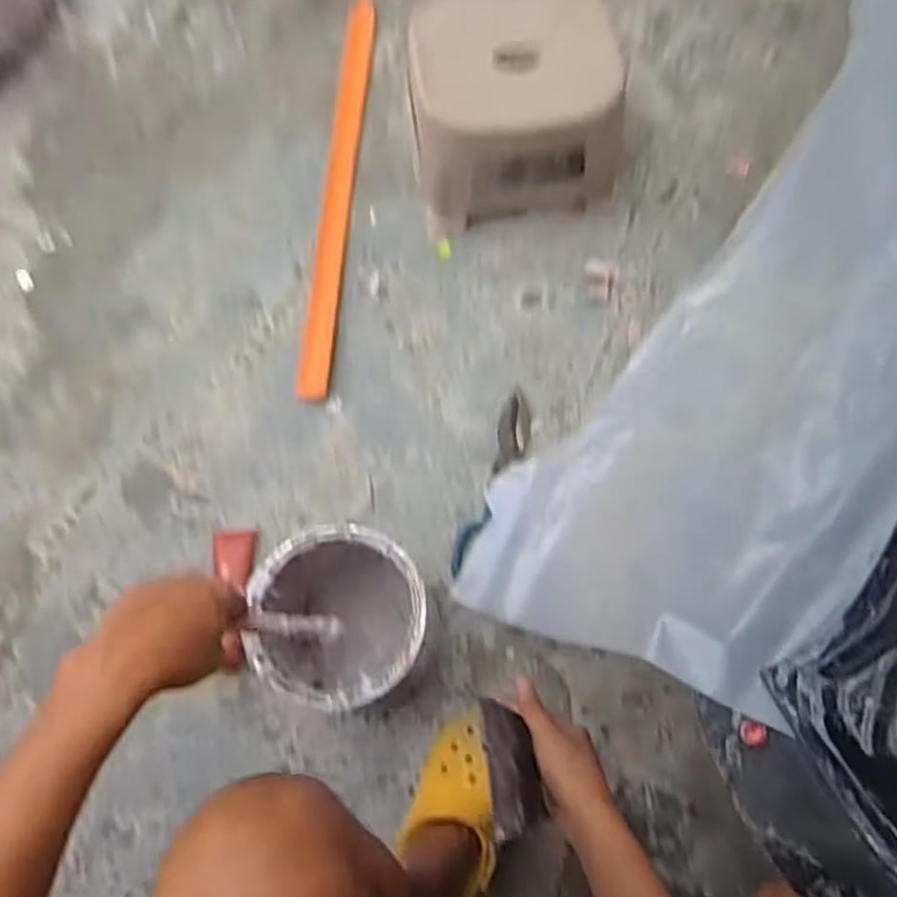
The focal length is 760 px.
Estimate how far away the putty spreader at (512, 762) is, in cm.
63.9
